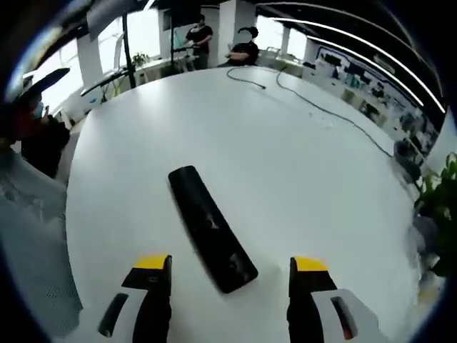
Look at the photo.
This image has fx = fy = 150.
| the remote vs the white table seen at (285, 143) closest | The remote |
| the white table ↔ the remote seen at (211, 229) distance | 19.8 cm |
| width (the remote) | 4.0 cm |
